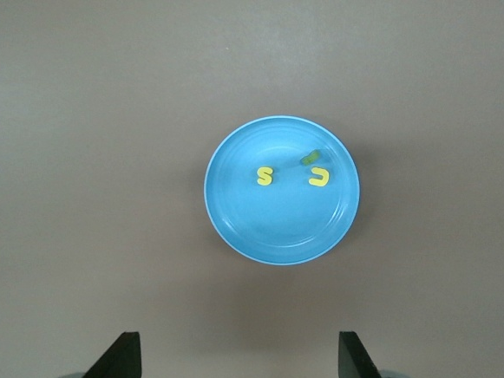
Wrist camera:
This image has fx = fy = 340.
(1) Does the blue plate measure less than 40 cm from side to side?
Solution: Yep
